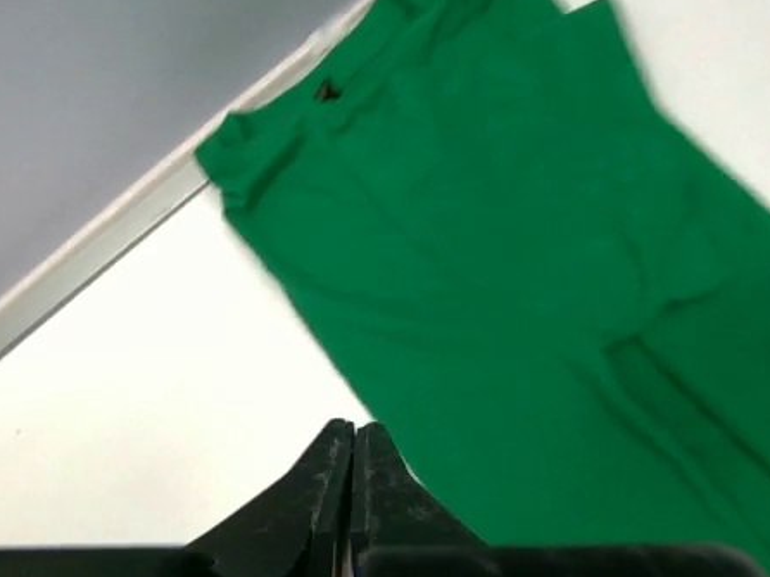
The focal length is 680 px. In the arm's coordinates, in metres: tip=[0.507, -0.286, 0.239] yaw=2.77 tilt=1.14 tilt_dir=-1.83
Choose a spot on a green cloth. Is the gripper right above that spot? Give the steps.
Green cloth: at (603, 353)
Spot straight below the gripper: (471, 480)
Error right in the picture ≈ 0.070 m
Error up in the picture ≈ 0.060 m
Picture right, in the arm's axes = (cos(yaw), sin(yaw)) = (cos(2.77), sin(2.77)) = (-0.932, 0.363)
Picture up, in the arm's axes = (-sin(yaw), cos(yaw)) = (-0.363, -0.932)
Move = error right × picture right + error up × picture up = 0.070 × (-0.932, 0.363) + 0.060 × (-0.363, -0.932) = (-0.087, -0.031) m
New position = tip + move = (0.507, -0.286) + (-0.087, -0.031) = (0.420, -0.317) m
Length of the move = √((-0.087)² + (-0.031)²) = 0.092 m
Lined up (within 0.02 m)? 0.092 ≥ 0.02, so no
